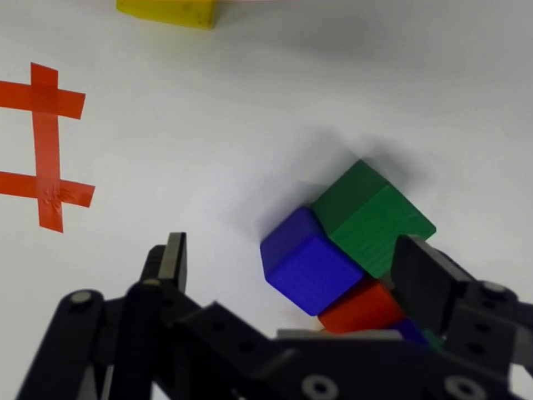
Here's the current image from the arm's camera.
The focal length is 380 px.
Pick the item nearer the photo's left edge: the green block at (366, 214) or the half-hidden yellow block at (191, 17)?
the half-hidden yellow block
The green block at (366, 214) is not as close as the half-hidden yellow block at (191, 17) to which side edge of the photo, right or left?
left
